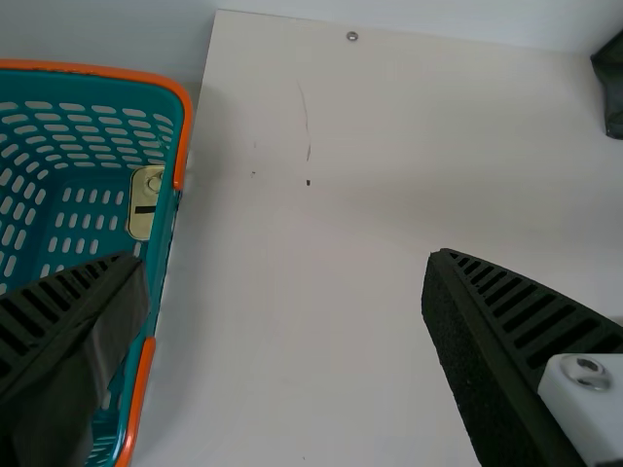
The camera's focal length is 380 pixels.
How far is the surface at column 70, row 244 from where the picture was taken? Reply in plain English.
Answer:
Looking through the camera, the surface at column 70, row 244 is about 498 millimetres away.
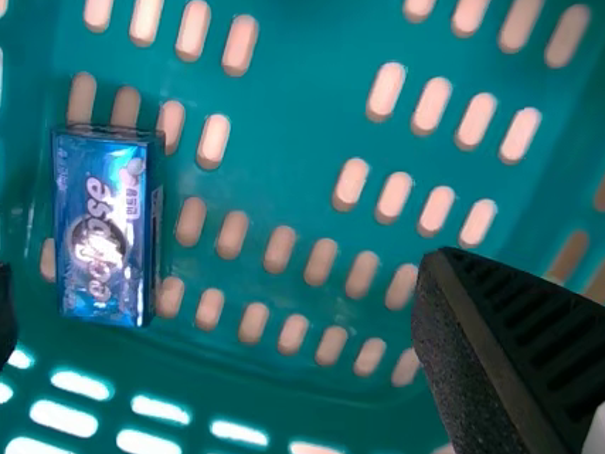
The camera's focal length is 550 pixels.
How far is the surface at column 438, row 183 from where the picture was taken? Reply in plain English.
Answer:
Looking through the camera, the surface at column 438, row 183 is about 220 millimetres away.
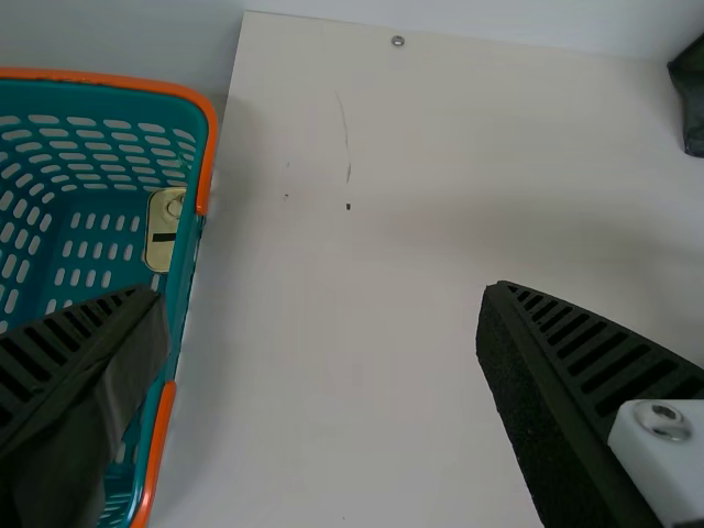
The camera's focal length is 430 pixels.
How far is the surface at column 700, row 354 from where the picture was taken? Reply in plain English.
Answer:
Looking through the camera, the surface at column 700, row 354 is about 386 millimetres away.
